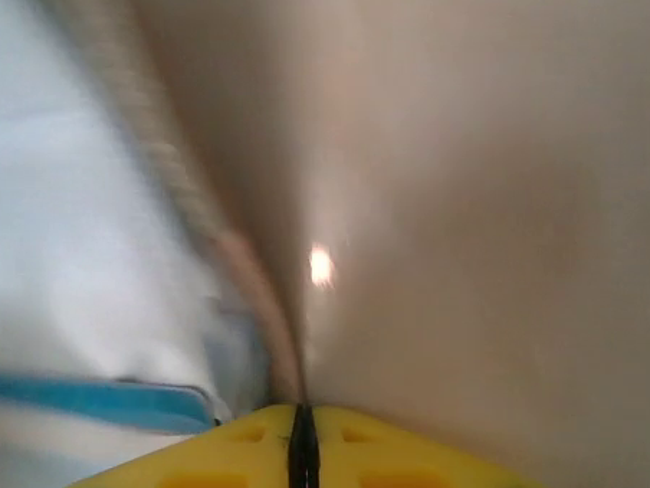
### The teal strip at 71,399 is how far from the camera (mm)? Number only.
112

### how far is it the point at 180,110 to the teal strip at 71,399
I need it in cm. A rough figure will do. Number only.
6

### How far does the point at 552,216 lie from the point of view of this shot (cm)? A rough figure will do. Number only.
7

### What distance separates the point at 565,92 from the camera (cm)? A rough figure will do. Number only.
6

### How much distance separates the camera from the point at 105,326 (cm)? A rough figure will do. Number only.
10

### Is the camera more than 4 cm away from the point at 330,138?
yes

